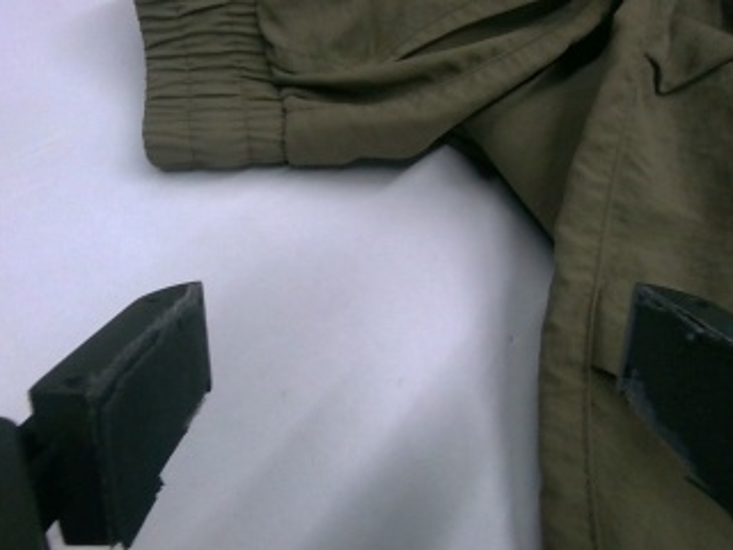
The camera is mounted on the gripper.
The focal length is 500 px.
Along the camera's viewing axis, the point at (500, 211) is 0.19m out.
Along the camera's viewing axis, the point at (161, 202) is 0.17m out.
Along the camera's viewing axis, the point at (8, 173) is 0.17m out.
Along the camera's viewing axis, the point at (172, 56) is 0.18m out.
